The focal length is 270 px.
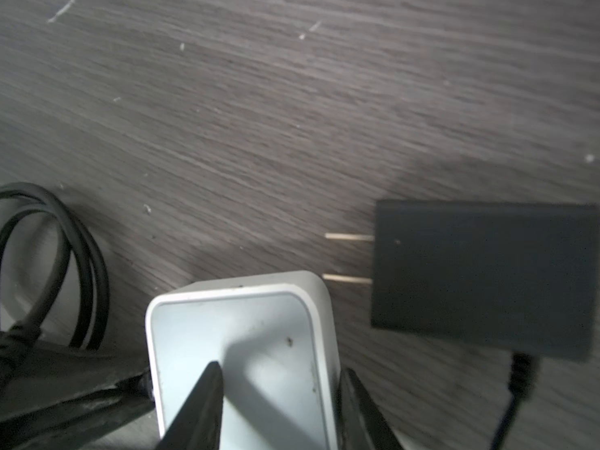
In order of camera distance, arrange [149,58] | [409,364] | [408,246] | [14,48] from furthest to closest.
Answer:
[14,48] → [149,58] → [409,364] → [408,246]

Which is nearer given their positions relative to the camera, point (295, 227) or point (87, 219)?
point (295, 227)

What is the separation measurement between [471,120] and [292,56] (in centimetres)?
6.8

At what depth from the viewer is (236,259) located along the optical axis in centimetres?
11.6

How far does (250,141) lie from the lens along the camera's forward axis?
0.113 meters

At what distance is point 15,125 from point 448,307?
232 mm

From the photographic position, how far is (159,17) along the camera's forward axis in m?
0.122

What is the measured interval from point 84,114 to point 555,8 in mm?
194

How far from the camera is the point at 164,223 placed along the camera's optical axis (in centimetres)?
12.6

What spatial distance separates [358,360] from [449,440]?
0.038 metres

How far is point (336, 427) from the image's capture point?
0.275 ft

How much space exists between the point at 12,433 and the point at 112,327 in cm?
5.1

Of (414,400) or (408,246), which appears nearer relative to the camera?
(408,246)

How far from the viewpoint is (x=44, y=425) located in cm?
9.4

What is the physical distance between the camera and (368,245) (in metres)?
0.101

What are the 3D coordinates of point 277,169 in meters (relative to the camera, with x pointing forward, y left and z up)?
(0.110, 0.010, 0.021)

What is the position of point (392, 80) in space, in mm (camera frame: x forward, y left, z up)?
(98, -32, 47)

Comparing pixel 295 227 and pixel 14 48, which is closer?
pixel 295 227

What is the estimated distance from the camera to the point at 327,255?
4.15 inches

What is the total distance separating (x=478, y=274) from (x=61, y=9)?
0.717 ft

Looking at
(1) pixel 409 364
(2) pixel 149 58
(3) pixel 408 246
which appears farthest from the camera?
(2) pixel 149 58

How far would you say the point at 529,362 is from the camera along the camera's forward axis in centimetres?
8.7

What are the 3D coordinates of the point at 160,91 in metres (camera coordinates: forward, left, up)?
(0.124, 0.065, 0.058)
